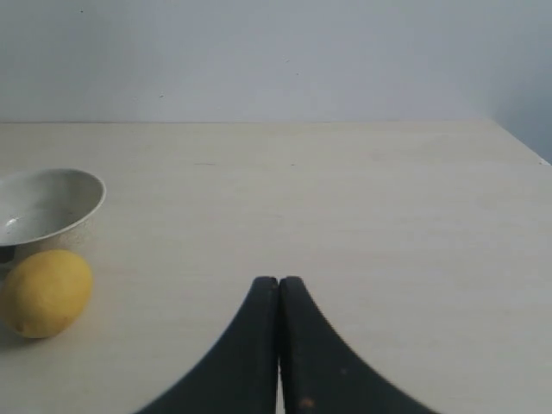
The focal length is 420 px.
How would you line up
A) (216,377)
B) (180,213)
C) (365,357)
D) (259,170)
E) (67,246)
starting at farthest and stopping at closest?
(259,170)
(180,213)
(67,246)
(365,357)
(216,377)

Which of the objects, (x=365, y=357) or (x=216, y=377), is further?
(x=365, y=357)

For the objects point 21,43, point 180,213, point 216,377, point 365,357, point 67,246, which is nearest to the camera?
point 216,377

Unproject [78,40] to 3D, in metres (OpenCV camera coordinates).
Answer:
(-0.275, -0.210, 0.603)

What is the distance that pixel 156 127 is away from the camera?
26.00 inches

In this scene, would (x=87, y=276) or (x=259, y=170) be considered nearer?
(x=87, y=276)

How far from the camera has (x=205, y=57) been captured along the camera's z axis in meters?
0.624

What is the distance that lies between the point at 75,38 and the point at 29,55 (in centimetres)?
7.3

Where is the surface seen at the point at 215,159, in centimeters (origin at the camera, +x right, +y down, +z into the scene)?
(-8.0, -4.2, 57.3)

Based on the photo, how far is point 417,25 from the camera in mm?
613

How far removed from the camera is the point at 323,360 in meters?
0.077

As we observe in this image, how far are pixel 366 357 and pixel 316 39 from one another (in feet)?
1.495

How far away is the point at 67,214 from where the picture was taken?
0.432 metres

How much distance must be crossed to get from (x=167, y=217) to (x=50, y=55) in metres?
0.341

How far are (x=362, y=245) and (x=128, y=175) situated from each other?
0.298 meters

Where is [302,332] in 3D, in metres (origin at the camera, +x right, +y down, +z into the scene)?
(0.006, 0.029, 0.086)

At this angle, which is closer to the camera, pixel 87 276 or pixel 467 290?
pixel 87 276

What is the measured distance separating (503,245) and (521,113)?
0.370 meters

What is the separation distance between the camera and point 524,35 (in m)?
0.630

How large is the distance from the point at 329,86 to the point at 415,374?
459mm

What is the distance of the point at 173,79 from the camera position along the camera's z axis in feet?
2.101

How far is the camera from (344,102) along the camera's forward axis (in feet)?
2.214

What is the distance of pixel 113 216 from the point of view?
1.485 ft
